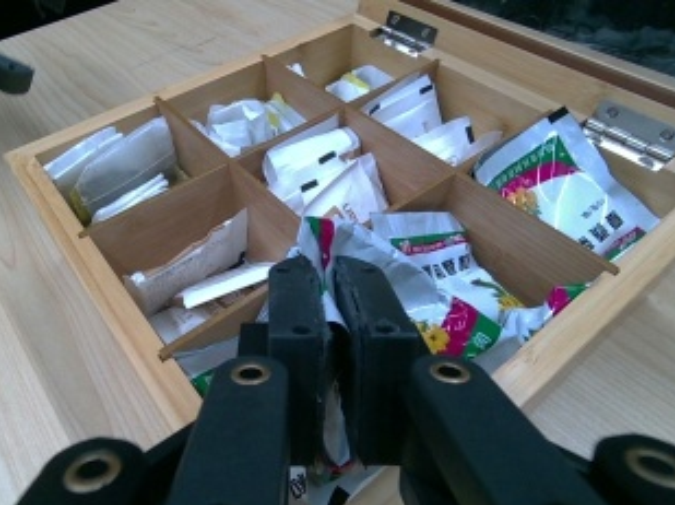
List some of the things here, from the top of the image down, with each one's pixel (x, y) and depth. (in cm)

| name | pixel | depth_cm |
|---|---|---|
| white paper packet | [413, 86] | 25.6 |
| white paper packet | [413, 116] | 25.6 |
| white paper packet | [243, 123] | 25.3 |
| white paper packet | [158, 184] | 24.1 |
| white paper packet | [357, 193] | 22.5 |
| white paper packet | [226, 243] | 22.1 |
| white paper packet | [250, 274] | 19.7 |
| white paper packet | [173, 322] | 22.0 |

